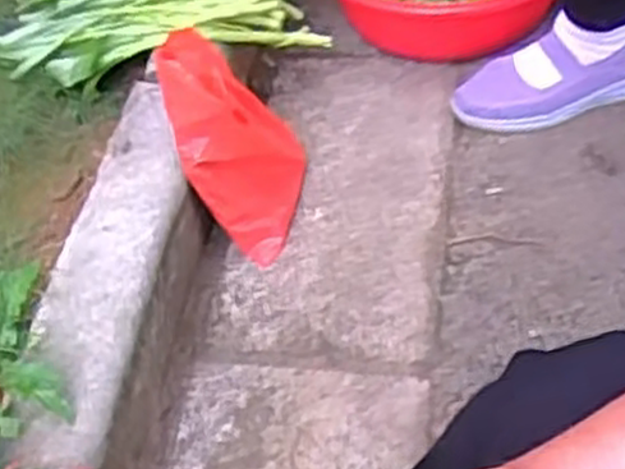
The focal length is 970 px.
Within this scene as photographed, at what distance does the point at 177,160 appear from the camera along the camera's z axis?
104.6 cm

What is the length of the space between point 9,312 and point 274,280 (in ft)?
1.023

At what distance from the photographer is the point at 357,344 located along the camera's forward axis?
0.998 m

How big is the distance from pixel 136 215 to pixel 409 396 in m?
0.326

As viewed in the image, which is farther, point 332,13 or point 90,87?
point 332,13

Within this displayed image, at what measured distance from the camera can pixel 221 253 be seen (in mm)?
1128

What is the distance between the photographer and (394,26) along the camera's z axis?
50.70 inches

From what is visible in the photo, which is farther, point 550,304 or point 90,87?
point 90,87

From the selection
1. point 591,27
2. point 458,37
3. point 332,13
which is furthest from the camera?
point 332,13

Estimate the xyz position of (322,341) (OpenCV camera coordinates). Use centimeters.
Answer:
(1.0, 11.1, 100.5)

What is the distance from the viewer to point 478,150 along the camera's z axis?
120.6 centimetres

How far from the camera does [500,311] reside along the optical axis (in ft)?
3.299

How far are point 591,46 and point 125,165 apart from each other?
0.563 metres

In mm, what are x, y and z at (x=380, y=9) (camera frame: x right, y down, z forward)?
(88, -295, 1300)

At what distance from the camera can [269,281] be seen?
108.1 centimetres

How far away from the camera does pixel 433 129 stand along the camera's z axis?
1233 mm

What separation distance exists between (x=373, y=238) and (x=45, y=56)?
506mm

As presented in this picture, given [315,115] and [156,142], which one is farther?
[315,115]

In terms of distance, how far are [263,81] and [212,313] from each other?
1.390 feet

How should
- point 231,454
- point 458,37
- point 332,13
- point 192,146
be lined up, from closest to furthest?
point 231,454 < point 192,146 < point 458,37 < point 332,13

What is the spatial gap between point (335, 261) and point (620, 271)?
301 mm

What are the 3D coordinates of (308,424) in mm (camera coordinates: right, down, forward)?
(-4, 183, 930)

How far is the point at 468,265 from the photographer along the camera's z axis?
1061 millimetres
